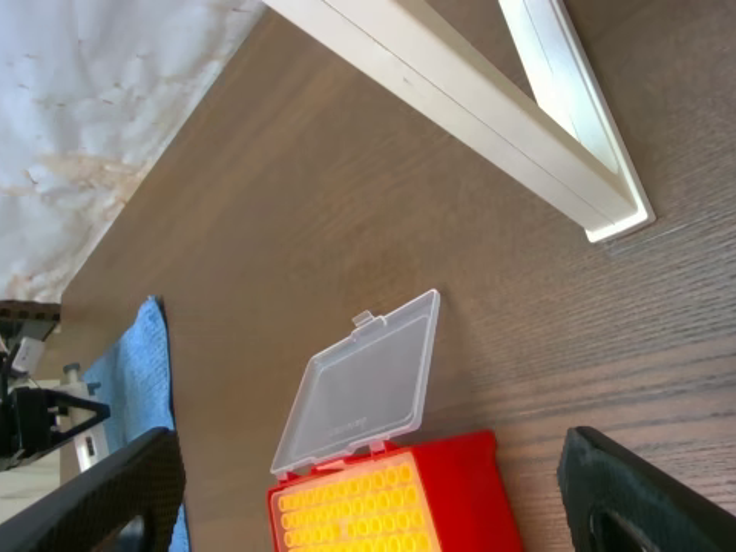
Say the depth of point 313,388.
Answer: 0.332 m.
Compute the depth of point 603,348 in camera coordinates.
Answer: 0.216 m.
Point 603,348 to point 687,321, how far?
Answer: 0.035 m.
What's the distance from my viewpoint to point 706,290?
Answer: 0.190 m.
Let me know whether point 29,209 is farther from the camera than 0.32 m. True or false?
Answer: True.
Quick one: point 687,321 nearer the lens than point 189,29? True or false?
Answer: True.
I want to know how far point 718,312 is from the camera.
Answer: 0.187 m.
